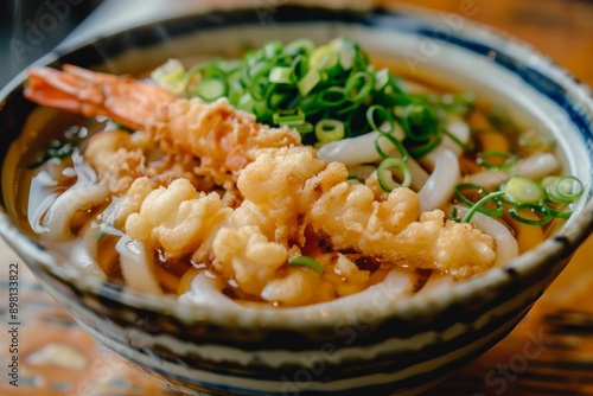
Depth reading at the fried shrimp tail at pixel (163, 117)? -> ~31.4 centimeters
